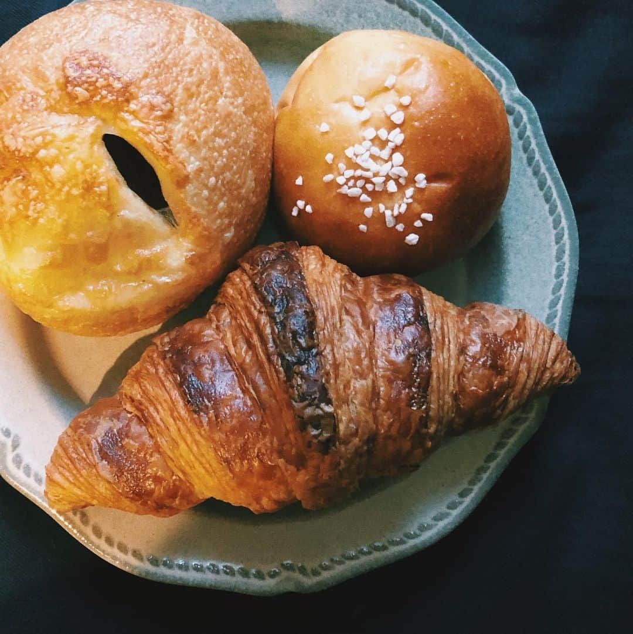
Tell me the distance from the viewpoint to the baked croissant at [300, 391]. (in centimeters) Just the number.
26.2

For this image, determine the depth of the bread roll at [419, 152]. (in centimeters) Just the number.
28.0

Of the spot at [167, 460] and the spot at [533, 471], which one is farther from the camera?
spot at [533, 471]

